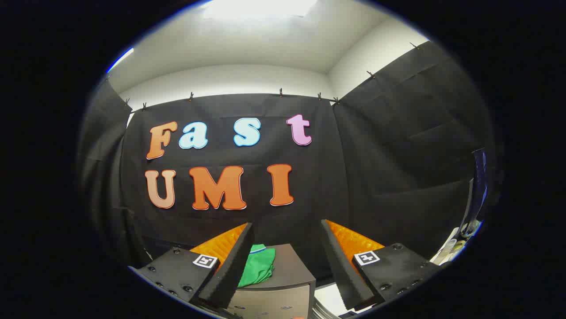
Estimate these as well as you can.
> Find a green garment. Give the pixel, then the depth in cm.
(257,265), 33.1 cm
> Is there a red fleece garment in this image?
No
